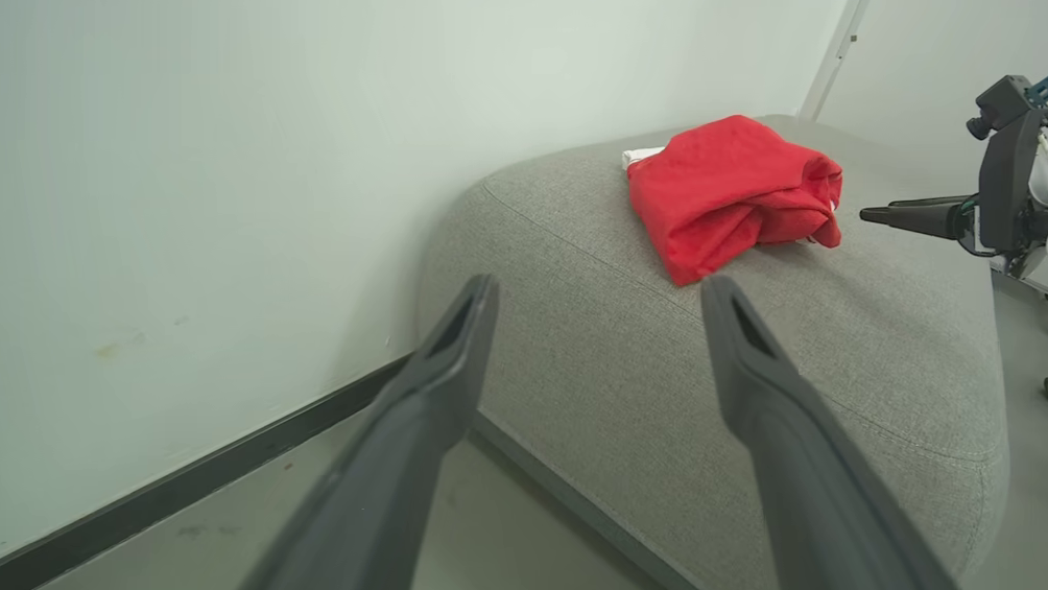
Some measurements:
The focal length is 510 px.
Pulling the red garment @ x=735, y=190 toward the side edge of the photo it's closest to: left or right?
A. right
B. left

A. right

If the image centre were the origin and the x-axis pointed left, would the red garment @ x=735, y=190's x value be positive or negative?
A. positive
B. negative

B. negative

